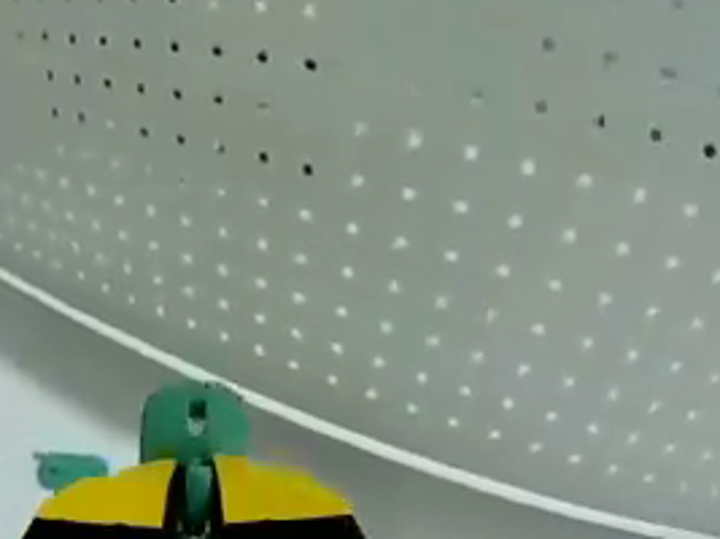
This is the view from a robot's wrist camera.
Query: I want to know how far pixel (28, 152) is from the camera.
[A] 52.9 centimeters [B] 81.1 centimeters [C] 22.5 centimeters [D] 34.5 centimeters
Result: [D]
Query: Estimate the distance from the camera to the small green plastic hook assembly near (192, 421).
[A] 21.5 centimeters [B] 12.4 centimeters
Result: [B]
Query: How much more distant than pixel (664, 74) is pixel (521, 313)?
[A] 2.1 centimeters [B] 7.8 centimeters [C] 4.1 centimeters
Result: [B]
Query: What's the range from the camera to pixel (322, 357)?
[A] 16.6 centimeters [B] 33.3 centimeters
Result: [B]
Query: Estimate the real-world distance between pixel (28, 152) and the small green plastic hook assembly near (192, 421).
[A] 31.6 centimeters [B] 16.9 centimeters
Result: [A]
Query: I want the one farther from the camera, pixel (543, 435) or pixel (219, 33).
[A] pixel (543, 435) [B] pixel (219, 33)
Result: [A]
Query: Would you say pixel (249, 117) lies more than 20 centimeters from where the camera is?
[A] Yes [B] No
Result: [A]
